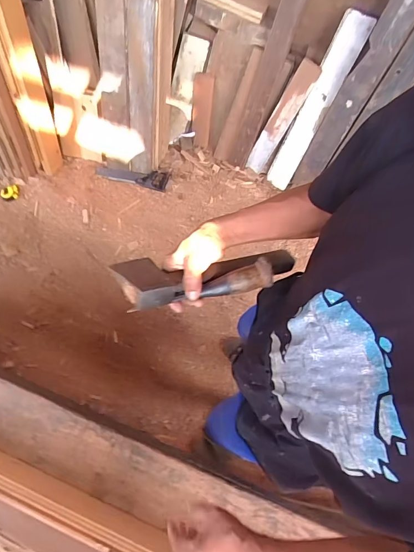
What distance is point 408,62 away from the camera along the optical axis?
43.75 inches

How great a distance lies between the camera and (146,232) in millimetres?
1540

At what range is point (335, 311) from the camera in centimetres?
32.4

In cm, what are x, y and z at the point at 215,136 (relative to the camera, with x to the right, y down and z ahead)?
(4.2, -70.5, 181.7)

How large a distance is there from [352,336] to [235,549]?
0.416 metres

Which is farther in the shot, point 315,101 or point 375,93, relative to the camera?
point 315,101

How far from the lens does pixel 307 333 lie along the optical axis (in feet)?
1.264

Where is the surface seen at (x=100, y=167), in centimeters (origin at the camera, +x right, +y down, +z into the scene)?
(-48.2, -49.2, 163.2)

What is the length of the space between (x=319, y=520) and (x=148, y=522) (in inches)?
14.03

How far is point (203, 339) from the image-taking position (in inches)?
56.66

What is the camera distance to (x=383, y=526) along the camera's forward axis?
30.5cm

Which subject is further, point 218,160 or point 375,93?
point 218,160

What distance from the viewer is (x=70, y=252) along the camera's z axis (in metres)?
1.511

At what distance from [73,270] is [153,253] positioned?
13.27 inches

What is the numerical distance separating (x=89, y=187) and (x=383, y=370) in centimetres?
152.1

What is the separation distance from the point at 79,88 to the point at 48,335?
1024 mm

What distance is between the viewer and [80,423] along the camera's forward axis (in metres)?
0.795

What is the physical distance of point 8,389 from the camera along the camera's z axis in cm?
82.7

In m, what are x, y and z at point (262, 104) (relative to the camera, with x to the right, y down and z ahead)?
(0.219, -0.681, 1.421)

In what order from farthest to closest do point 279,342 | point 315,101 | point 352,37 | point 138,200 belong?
point 138,200 > point 315,101 > point 352,37 > point 279,342

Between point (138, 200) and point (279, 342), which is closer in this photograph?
point (279, 342)

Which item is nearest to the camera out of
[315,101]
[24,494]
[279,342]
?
[279,342]

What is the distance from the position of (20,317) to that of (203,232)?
1166 mm
